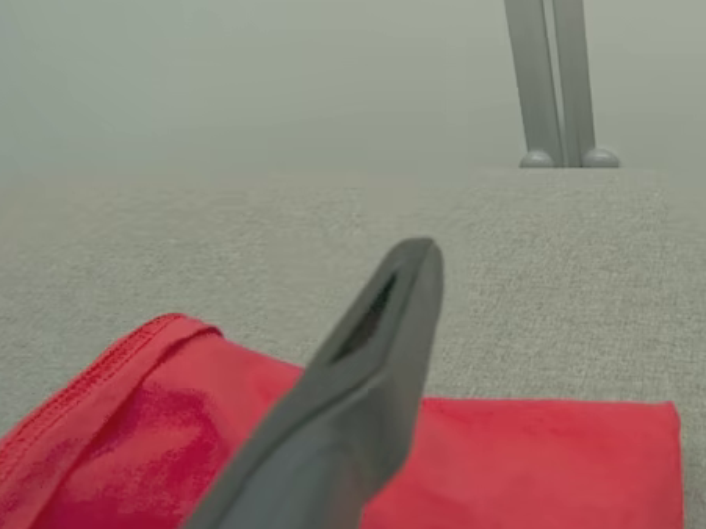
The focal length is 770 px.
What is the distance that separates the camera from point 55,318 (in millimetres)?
446

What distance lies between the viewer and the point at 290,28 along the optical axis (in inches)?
33.98

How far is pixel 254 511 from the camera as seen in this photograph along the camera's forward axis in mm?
75

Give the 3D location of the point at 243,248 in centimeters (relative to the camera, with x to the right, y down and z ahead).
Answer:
(-5.8, -1.0, 46.7)

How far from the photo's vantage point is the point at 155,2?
918 mm

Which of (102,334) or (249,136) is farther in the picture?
(249,136)

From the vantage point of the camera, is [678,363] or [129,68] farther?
[129,68]

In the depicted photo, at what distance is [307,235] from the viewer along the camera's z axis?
0.464 m

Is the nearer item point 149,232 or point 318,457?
point 318,457

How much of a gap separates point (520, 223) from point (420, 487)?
236mm

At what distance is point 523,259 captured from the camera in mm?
384

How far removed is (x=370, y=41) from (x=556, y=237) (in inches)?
19.57

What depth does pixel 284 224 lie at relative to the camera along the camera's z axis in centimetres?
48.4

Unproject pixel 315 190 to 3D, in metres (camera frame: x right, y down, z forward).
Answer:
(-0.022, -0.048, 0.526)

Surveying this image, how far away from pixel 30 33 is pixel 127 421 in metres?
0.888

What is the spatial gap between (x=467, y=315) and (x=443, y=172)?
0.583ft

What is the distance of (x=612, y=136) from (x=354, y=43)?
0.293m

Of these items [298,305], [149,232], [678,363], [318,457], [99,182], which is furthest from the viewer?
[99,182]

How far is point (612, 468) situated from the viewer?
220 mm

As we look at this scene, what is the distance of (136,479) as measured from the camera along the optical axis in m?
0.236

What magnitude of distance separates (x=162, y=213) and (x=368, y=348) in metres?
0.467

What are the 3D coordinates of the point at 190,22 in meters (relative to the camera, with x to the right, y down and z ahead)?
(-0.174, -0.268, 0.913)

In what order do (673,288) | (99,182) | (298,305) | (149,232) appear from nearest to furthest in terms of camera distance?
(673,288), (298,305), (149,232), (99,182)
